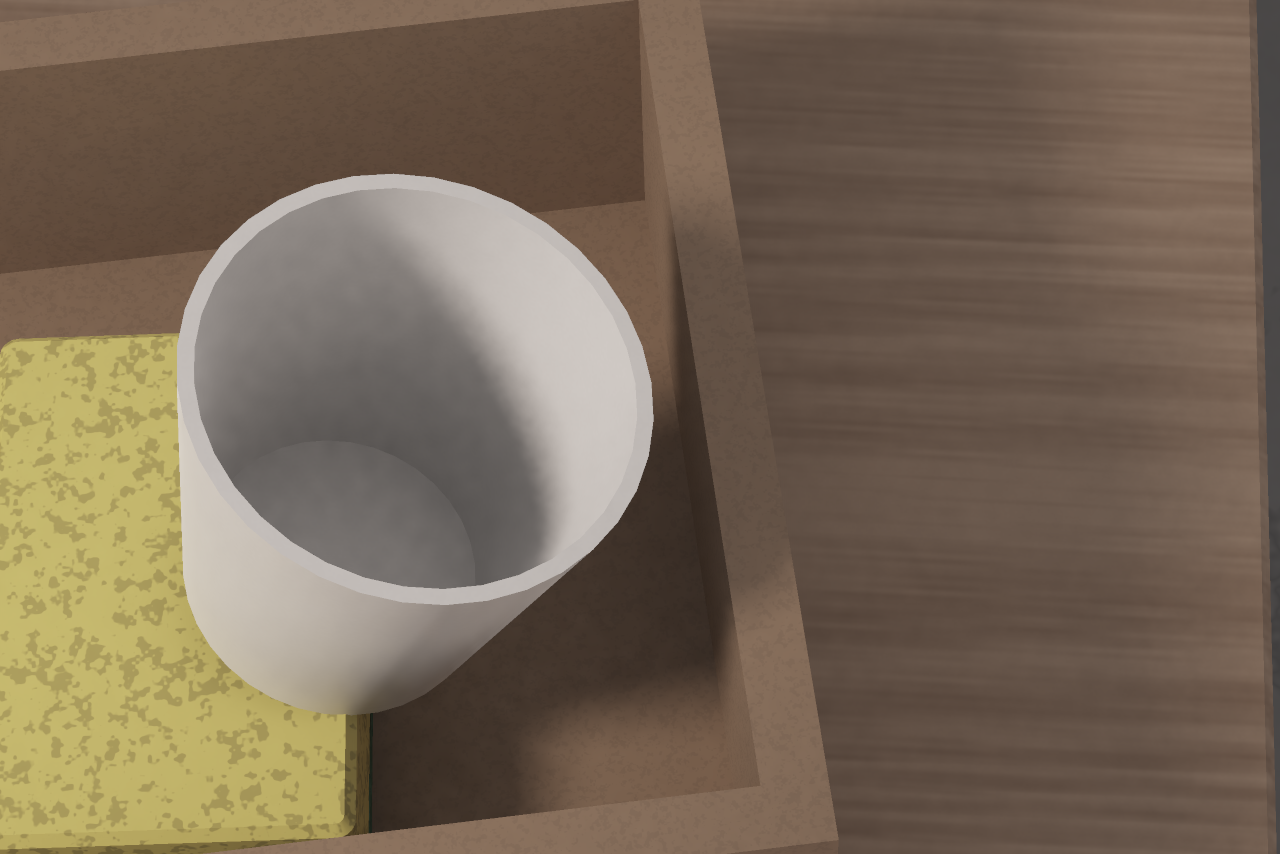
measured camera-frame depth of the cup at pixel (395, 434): 0.705 metres.
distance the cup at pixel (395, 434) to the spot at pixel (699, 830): 0.115 metres.
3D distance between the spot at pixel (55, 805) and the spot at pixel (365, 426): 0.095 metres.
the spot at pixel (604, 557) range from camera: 0.744 metres.
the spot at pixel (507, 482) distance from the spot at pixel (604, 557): 0.060 metres.
